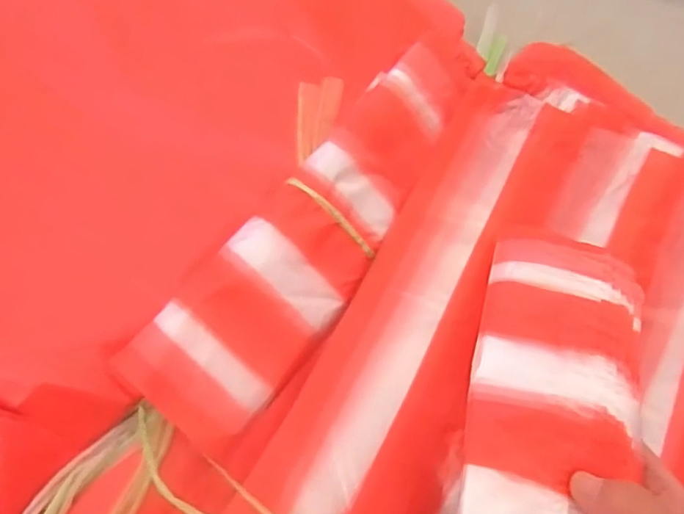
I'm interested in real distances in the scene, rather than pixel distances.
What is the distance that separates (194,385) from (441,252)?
0.581 ft

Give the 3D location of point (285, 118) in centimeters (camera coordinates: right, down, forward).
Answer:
(-4.1, -10.1, 43.1)

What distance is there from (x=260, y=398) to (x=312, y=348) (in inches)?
1.74

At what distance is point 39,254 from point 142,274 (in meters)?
0.07

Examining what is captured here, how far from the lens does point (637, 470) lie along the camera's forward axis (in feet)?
0.96

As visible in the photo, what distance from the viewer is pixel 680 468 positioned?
35.2 centimetres

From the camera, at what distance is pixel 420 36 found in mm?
438

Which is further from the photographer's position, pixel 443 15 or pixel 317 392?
pixel 443 15

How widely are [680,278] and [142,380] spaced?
1.143 ft

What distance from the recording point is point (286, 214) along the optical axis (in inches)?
14.93

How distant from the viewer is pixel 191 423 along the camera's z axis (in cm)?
34.6

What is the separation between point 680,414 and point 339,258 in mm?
233

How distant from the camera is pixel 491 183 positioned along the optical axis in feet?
1.32

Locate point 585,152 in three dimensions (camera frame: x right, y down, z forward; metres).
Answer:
(0.168, -0.072, 0.407)

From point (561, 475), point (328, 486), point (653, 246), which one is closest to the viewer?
point (561, 475)

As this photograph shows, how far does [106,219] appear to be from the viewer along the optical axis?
16.62 inches

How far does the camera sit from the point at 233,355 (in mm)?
354

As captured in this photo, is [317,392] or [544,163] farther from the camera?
[544,163]

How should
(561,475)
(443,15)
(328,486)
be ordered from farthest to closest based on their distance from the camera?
(443,15)
(328,486)
(561,475)

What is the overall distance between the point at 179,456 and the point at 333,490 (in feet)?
0.32

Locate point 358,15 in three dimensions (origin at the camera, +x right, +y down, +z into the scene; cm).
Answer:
(1.2, -17.9, 43.7)

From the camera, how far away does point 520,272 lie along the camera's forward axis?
0.35 metres

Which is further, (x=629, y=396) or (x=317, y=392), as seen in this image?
(x=317, y=392)
